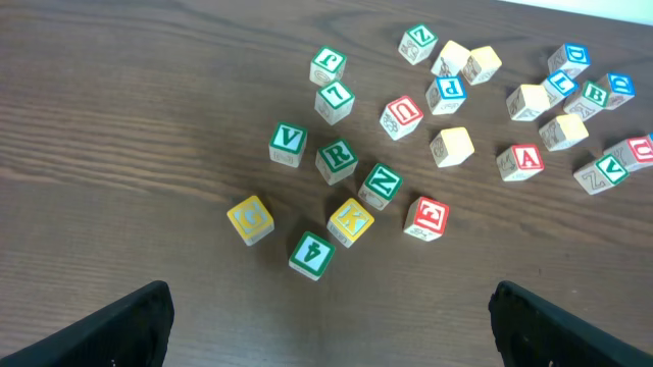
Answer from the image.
Estimate the left/right move needed to align the gripper with the yellow cube @ (452, 147). (Unit: metres) -> right by 0.126m
Is the block @ (250, 217) sitting left or right of the fingertips? -> left
